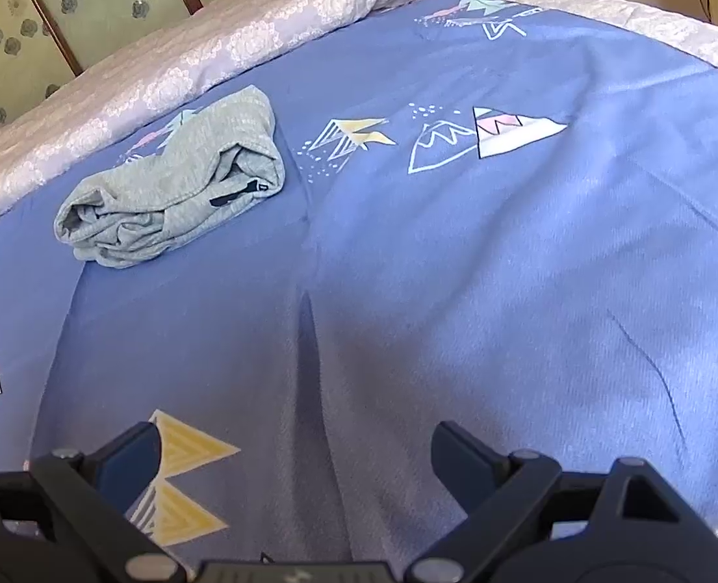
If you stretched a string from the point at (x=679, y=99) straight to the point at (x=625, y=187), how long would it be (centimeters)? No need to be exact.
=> 16 centimeters
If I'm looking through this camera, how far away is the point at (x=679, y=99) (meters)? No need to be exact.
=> 0.34 meters
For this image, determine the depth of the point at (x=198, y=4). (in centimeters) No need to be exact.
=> 185 centimeters
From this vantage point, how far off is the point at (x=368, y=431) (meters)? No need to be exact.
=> 0.21 meters
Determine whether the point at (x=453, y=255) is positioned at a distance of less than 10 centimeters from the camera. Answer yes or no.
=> No
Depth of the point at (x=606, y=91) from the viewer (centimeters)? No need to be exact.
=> 38 centimeters
